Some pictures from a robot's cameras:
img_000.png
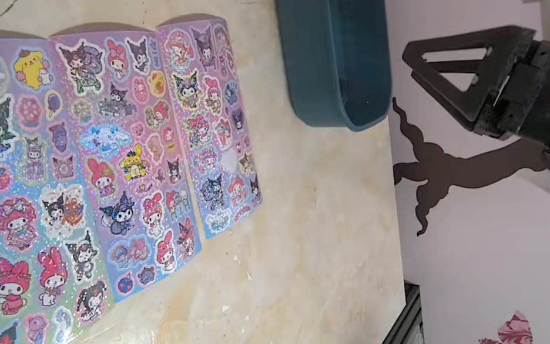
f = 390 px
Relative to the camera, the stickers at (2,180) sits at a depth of 8 inches.
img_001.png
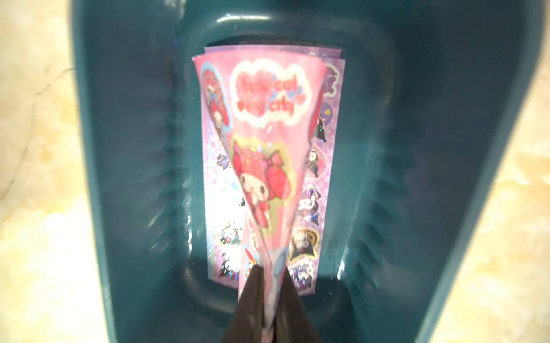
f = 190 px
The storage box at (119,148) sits 4 inches from the camera.
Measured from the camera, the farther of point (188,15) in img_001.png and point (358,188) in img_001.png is point (358,188) in img_001.png.
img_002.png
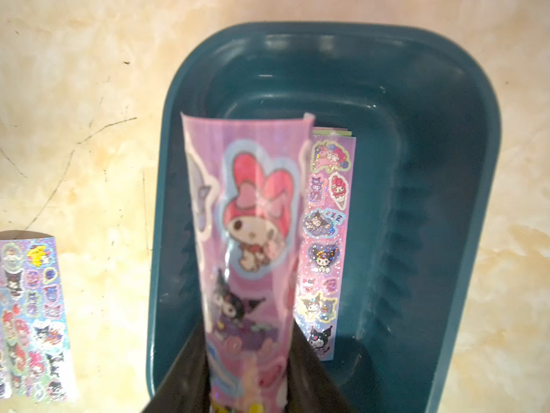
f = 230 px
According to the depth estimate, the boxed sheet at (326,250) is 7 inches from the camera.
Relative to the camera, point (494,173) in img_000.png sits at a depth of 29 inches.
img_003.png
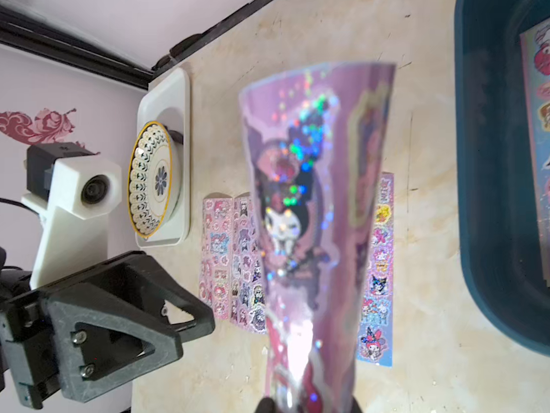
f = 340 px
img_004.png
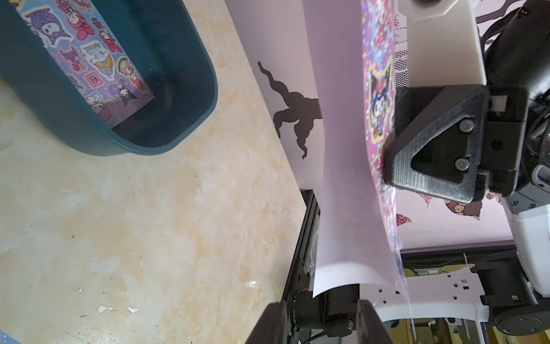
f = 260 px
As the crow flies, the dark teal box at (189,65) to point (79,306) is 9 inches.
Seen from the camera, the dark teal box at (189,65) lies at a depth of 13 inches.
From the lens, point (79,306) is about 9 inches away.
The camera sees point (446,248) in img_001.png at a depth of 3 inches.
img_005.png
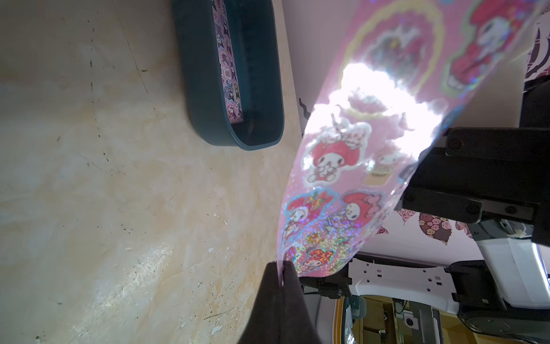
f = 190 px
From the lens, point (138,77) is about 7 inches away.
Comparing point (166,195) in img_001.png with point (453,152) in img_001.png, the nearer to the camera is point (453,152) in img_001.png.
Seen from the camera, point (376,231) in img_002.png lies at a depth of 7 inches.
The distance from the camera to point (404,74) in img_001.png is 4 inches.
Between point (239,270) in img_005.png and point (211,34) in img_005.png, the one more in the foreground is point (211,34) in img_005.png.
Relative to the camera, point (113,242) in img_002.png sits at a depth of 8 inches.
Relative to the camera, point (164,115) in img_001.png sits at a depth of 5 inches.
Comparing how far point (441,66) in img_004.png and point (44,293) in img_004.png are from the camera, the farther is point (44,293) in img_004.png.
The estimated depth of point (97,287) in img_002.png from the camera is 8 inches.
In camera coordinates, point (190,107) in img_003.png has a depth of 25 inches.
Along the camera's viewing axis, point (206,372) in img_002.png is 3 inches out.
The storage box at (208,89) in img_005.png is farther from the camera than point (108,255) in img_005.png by 2 inches.
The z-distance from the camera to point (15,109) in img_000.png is 8 inches.
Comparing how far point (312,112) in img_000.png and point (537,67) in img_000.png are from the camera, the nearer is point (537,67) in img_000.png.
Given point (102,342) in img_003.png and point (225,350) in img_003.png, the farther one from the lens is point (225,350) in img_003.png.
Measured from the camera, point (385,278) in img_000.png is 27 inches away.
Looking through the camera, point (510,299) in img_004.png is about 13 inches away.
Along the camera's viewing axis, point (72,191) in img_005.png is 6 inches out.
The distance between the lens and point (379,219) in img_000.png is 27 inches.
